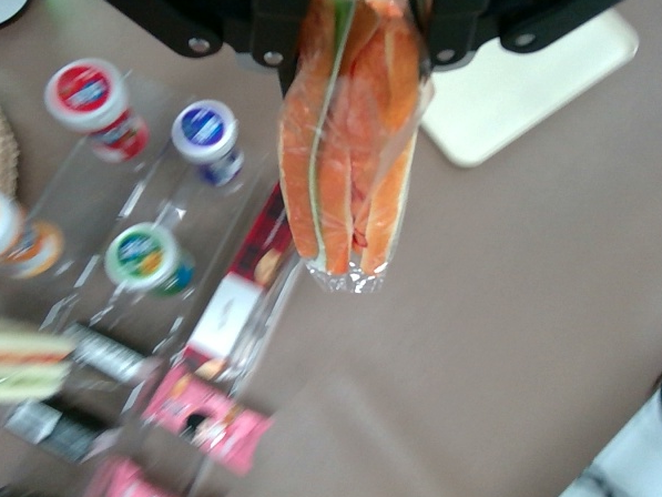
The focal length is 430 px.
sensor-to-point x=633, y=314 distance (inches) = 23
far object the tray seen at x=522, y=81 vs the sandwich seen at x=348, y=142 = tray
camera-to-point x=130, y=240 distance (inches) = 14
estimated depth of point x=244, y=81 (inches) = 24
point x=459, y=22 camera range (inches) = 4
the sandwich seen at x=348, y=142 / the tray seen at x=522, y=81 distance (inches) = 24
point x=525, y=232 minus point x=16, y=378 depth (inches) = 10
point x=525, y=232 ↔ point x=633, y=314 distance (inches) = 7
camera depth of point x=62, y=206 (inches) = 21
